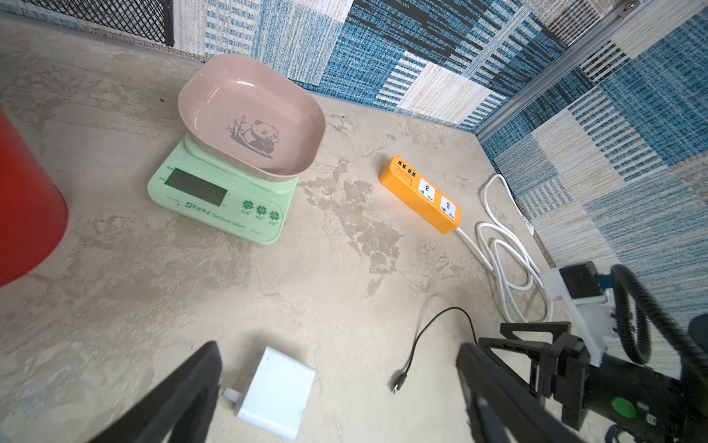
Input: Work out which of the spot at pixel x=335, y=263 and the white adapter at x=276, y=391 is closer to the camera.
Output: It looks like the white adapter at x=276, y=391 is nearer.
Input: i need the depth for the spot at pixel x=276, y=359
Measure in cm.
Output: Somewhere near 21.3 centimetres.
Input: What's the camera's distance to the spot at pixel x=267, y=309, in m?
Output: 0.251 metres, roughly.
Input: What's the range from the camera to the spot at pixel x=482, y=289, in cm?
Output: Estimated at 42.2 centimetres.
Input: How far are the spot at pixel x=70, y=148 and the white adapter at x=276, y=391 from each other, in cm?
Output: My estimate is 28.1 centimetres.
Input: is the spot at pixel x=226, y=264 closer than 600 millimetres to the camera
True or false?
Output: true
